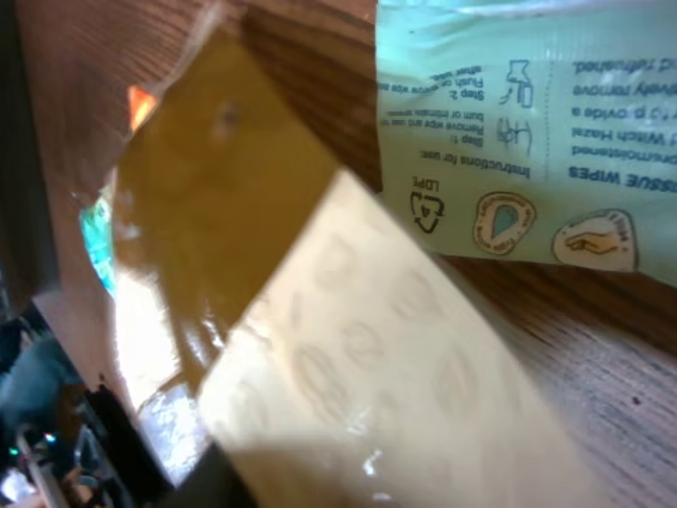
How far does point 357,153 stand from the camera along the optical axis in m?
0.13

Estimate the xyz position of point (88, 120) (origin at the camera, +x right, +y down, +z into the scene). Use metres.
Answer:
(-0.147, -0.078, 0.266)

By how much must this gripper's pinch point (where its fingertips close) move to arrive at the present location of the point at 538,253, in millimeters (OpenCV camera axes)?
(42, -35, -2)

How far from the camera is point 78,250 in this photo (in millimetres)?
357

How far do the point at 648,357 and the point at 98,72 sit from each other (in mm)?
265

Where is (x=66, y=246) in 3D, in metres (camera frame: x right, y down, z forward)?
(-0.226, -0.006, 0.377)

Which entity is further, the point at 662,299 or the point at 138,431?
the point at 138,431

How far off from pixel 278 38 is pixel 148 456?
348 millimetres

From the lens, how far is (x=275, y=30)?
139mm

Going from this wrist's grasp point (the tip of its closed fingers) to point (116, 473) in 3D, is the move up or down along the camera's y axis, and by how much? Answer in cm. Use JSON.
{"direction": "down", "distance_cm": 13.9}

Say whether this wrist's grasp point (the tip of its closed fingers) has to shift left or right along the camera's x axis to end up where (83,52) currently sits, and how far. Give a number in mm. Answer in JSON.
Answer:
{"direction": "left", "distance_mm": 137}

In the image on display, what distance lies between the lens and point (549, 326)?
105 millimetres

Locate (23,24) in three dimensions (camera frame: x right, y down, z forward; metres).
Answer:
(-0.210, -0.153, 0.299)

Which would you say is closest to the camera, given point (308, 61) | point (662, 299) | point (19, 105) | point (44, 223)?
point (662, 299)

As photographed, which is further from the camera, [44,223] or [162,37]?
[44,223]

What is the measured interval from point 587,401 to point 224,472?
0.273 feet

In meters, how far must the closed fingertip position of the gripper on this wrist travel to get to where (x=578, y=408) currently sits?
0.06

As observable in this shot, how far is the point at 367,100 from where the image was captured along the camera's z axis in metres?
0.12

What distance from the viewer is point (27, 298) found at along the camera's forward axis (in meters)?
0.41

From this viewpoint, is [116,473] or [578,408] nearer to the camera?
[578,408]

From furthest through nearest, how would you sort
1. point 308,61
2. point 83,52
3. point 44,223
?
point 44,223
point 83,52
point 308,61

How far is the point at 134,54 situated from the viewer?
0.20m

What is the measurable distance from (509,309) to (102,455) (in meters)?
0.38

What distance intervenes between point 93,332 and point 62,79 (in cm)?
21.4

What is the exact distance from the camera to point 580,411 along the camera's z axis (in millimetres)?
106

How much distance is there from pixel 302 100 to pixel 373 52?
0.099 feet

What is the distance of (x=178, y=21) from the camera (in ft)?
0.57
